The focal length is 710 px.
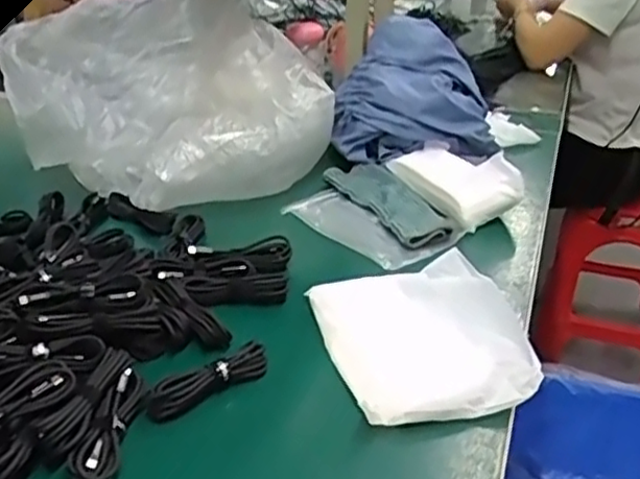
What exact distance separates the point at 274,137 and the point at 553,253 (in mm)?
1194

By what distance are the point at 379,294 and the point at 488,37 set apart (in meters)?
1.17

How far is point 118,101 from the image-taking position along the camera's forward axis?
995 millimetres

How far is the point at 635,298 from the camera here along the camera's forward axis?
2002 millimetres

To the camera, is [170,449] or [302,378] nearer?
[170,449]

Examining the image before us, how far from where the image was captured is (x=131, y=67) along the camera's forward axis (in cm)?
104.7

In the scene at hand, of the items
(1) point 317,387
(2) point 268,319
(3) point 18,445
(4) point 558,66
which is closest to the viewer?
(3) point 18,445

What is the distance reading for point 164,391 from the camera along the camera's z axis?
573 millimetres

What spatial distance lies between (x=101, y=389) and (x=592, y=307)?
1.88m

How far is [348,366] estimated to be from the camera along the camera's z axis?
62.2 centimetres

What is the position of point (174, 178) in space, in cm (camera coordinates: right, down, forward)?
(-17.3, -7.2, 83.9)

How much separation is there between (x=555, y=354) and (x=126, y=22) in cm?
145.2

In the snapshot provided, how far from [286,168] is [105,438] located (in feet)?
1.60

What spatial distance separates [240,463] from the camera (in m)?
0.52

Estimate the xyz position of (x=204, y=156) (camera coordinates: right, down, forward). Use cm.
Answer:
(-13.7, -9.9, 83.6)

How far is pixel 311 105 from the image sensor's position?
0.90 metres

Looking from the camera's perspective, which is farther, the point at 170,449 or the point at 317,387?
the point at 317,387

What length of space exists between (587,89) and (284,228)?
89.5cm

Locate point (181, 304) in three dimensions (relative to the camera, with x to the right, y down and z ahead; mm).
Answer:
(-134, 62, 681)

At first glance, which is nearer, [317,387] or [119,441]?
[119,441]

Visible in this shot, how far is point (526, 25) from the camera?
1500 millimetres

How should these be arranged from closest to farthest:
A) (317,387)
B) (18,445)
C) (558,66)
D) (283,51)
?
(18,445)
(317,387)
(283,51)
(558,66)

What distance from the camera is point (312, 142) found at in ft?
3.17
